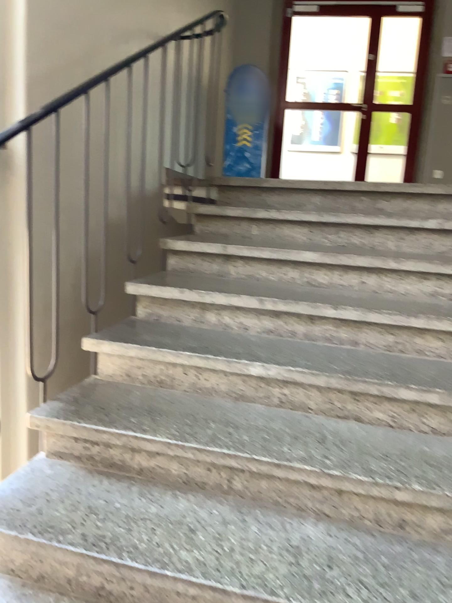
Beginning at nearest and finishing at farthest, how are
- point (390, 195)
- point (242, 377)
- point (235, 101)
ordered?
1. point (242, 377)
2. point (390, 195)
3. point (235, 101)

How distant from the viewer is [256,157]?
4.73m

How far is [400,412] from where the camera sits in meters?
1.58

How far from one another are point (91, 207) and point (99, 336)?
83cm

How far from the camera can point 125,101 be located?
2.76 m

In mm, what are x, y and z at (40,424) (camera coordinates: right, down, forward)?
(-583, 406, 1588)

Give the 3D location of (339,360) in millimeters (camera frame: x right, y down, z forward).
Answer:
(382, 220, 1692)

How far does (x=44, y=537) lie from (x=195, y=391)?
67 centimetres

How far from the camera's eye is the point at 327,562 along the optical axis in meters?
1.20

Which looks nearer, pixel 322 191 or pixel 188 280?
pixel 188 280

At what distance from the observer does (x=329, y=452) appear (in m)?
1.42

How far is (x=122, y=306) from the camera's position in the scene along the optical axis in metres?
2.43

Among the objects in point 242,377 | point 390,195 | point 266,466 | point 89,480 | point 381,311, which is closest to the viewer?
point 266,466

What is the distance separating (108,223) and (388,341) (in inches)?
57.8

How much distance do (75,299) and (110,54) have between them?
4.16 feet

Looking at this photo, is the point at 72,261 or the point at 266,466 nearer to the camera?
the point at 266,466

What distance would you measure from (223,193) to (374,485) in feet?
5.99

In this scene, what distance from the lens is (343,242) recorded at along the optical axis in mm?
2350

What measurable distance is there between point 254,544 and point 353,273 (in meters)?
1.24

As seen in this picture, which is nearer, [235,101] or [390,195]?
[390,195]

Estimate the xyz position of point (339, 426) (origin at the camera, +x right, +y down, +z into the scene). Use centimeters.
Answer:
(35, 41, 156)

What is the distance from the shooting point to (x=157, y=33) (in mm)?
3309

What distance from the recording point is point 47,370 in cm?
207
